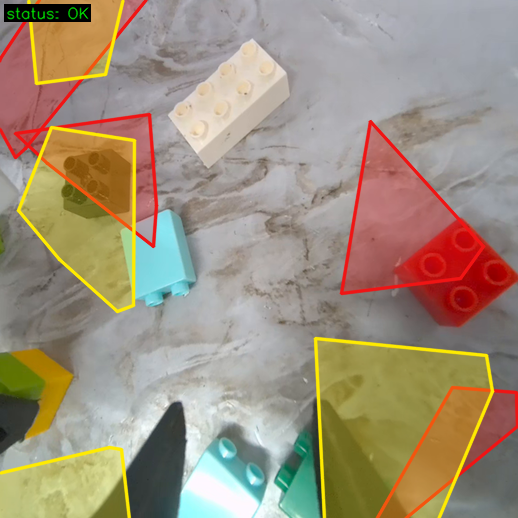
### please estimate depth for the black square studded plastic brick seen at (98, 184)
17.3 centimetres

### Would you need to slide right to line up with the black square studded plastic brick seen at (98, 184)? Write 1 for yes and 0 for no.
0

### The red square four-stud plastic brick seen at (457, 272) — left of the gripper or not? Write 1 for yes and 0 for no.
0

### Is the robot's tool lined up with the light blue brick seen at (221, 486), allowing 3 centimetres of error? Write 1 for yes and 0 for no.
0

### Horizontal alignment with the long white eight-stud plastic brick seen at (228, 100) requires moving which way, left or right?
Left

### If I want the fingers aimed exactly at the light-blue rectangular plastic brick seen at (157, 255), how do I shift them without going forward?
Left by 5.1 centimetres, up by 0.8 centimetres

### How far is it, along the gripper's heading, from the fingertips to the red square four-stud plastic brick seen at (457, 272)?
4.8 centimetres

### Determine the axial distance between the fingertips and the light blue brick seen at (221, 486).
1.6 centimetres

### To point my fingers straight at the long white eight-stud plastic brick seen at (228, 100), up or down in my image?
Up

